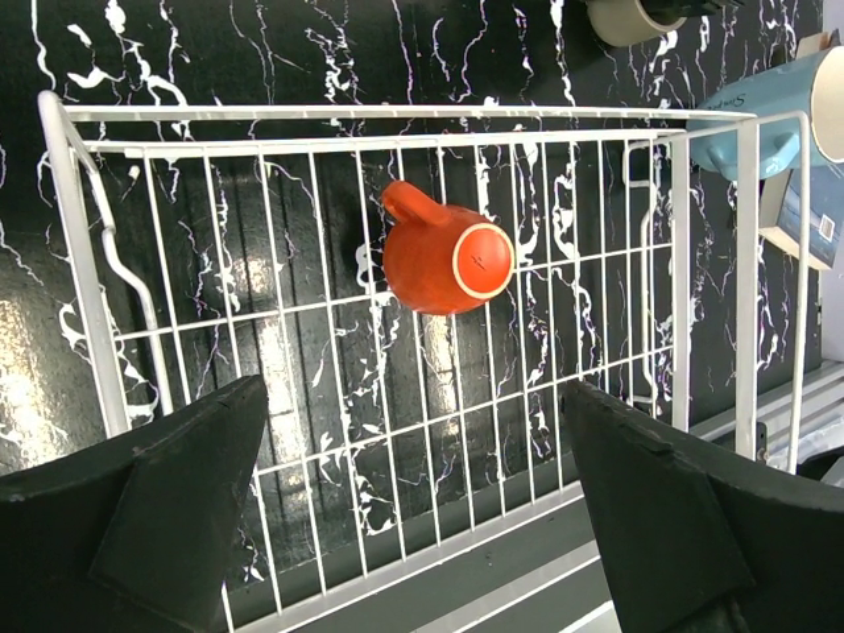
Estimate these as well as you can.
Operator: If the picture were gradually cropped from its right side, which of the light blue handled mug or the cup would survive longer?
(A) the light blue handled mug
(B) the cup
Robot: (B)
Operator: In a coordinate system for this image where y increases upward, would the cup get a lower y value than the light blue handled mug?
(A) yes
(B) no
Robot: (A)
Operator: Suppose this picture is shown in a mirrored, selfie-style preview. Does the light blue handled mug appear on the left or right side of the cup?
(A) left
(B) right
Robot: (A)
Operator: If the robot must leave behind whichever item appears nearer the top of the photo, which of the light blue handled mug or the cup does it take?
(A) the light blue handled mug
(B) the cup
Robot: (B)
